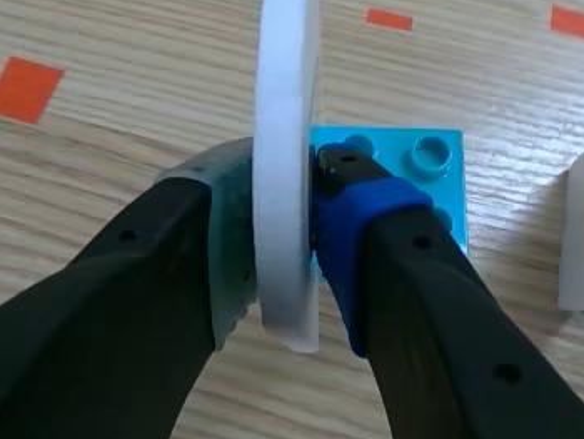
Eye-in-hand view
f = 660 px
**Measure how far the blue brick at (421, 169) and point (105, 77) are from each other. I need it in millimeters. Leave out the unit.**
116

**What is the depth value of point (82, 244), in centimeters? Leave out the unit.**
20.0

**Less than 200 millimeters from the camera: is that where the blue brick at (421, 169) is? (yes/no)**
yes

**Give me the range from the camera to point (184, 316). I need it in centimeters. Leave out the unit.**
10.1

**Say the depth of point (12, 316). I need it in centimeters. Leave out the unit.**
7.4

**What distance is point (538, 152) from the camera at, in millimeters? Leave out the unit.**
201

